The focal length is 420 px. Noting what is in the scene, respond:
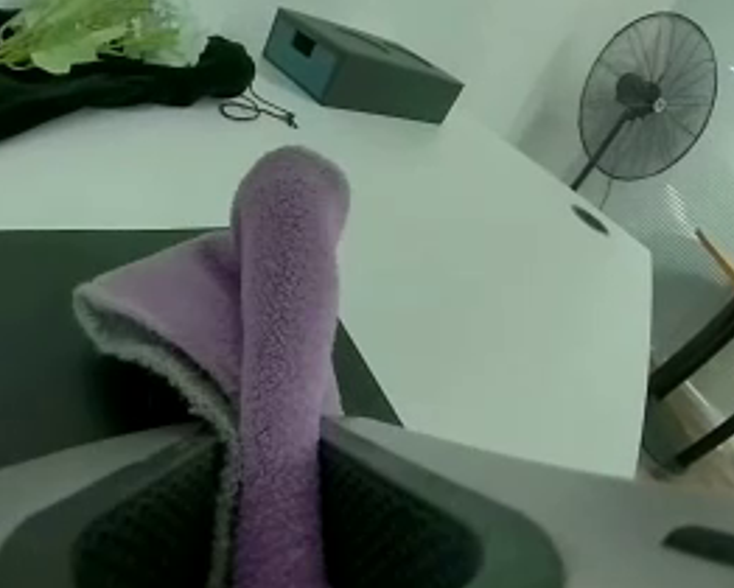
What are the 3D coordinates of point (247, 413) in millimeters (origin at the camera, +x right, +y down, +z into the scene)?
(-28, 30, 99)

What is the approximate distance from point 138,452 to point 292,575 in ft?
0.15

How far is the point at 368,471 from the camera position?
89 millimetres

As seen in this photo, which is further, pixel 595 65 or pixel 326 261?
pixel 595 65

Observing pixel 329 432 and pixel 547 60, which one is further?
pixel 547 60

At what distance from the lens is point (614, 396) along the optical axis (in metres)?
0.29

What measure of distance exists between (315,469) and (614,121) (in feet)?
7.35

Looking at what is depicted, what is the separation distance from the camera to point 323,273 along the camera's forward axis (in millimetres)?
115

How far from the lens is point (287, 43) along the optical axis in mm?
449

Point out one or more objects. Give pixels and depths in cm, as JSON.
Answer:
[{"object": "dark notebook", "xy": [37, 326], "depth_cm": 11.6}, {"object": "purple cloth", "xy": [287, 289], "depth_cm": 10.9}]

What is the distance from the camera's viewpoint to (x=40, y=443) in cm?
9.6

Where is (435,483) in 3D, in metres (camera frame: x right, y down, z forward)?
(0.014, 0.036, 0.082)

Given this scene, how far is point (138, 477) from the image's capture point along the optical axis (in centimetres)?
7.5

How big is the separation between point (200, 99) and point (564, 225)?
0.45m

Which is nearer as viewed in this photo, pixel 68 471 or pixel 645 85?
pixel 68 471

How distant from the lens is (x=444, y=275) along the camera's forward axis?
293 millimetres

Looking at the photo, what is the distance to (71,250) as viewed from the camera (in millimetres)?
142

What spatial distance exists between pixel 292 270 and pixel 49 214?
0.460 ft
